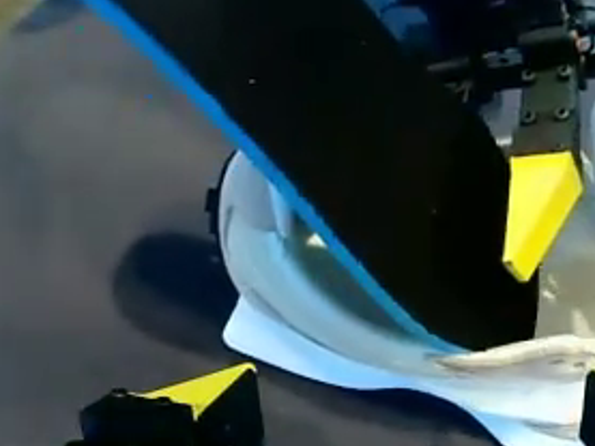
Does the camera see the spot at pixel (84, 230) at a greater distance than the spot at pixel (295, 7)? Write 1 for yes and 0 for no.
1
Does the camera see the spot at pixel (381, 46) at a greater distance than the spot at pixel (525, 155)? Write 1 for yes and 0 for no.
0
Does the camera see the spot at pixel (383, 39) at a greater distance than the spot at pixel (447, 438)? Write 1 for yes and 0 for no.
0
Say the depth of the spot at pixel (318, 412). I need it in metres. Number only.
0.203
